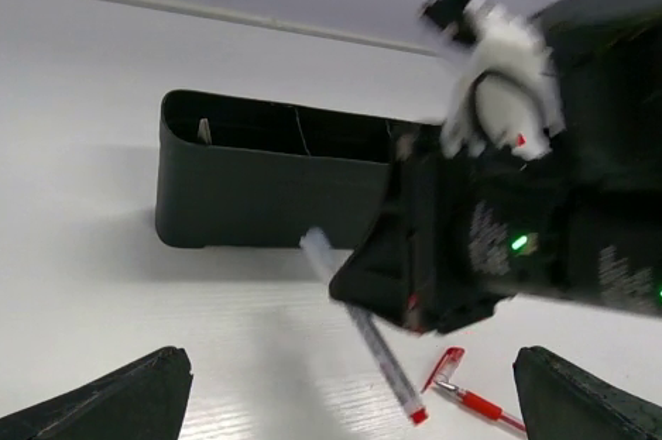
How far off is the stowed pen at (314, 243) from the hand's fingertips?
roughly 23.2 centimetres
